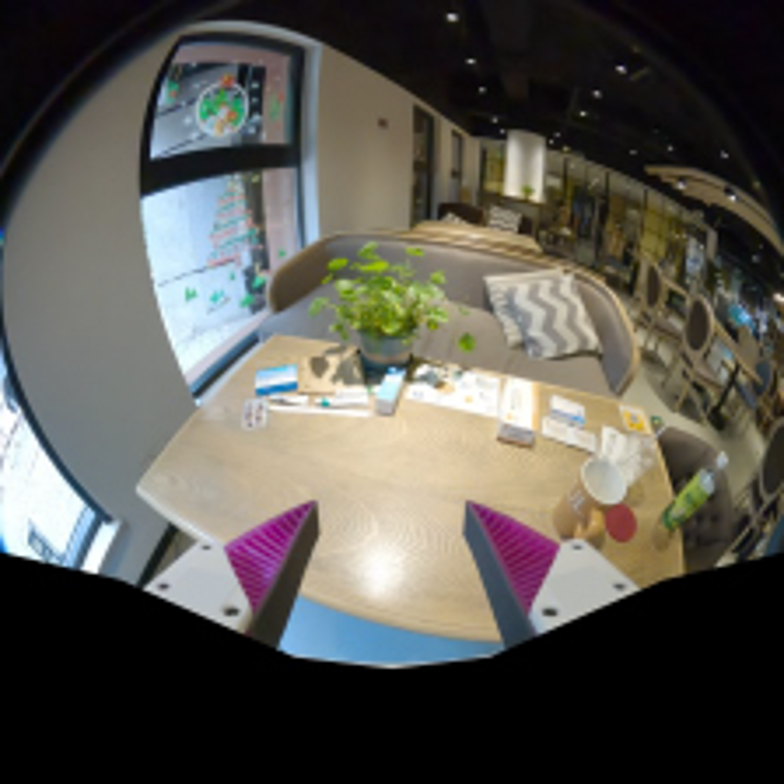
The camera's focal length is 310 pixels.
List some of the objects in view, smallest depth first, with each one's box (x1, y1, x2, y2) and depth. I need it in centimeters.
- red round lid: [606, 504, 637, 542]; 42.2 cm
- white box: [497, 378, 536, 444]; 56.9 cm
- green potted plant: [308, 242, 448, 368]; 63.6 cm
- light blue box: [374, 368, 406, 413]; 64.1 cm
- patterned cushion: [508, 276, 602, 357]; 122.7 cm
- patterned cushion: [483, 270, 564, 346]; 138.9 cm
- gray sofa: [259, 231, 637, 396]; 149.7 cm
- patterned cushion: [486, 206, 522, 234]; 330.1 cm

